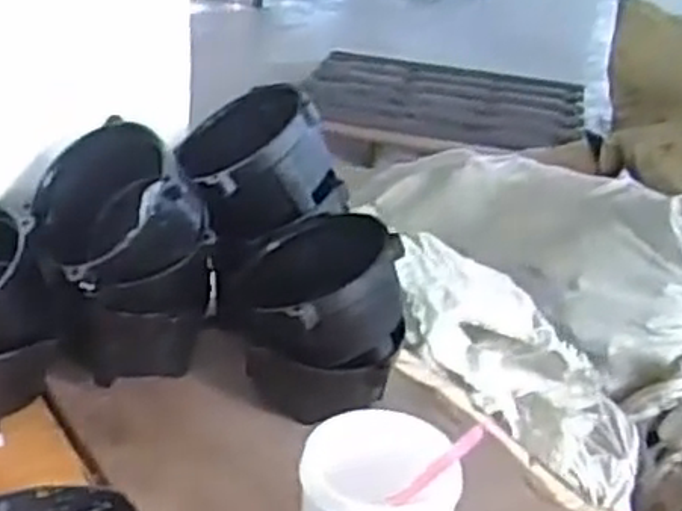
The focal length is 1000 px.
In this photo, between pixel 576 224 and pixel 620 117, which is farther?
pixel 620 117

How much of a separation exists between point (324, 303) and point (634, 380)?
1.17 metres

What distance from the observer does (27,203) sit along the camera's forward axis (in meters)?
0.79

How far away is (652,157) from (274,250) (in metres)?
1.61

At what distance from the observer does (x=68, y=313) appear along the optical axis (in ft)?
2.64

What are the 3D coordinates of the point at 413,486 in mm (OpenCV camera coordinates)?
(46, 145, 620)

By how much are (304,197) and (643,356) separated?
1.07 meters

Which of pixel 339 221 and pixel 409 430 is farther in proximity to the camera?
pixel 339 221

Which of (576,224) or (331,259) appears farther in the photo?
(576,224)

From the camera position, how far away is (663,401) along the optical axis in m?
1.70

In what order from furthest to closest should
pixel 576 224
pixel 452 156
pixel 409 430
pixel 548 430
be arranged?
pixel 452 156, pixel 576 224, pixel 548 430, pixel 409 430

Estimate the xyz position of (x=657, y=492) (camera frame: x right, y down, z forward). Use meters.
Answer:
(0.563, 0.422, 1.763)

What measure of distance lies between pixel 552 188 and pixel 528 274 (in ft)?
0.72

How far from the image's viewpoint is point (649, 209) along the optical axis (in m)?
1.75

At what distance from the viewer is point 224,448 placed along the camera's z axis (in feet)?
2.51

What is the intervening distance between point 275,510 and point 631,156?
5.925ft

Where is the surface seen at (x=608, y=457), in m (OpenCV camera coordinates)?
(0.411, 0.310, 1.523)

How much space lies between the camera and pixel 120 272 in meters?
0.75

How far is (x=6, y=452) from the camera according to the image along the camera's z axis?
0.74 meters

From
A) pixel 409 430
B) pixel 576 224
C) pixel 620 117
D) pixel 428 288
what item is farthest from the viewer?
pixel 620 117

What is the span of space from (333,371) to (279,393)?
5.9 cm

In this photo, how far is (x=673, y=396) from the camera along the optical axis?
5.485 feet

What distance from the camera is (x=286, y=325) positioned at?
0.79 m
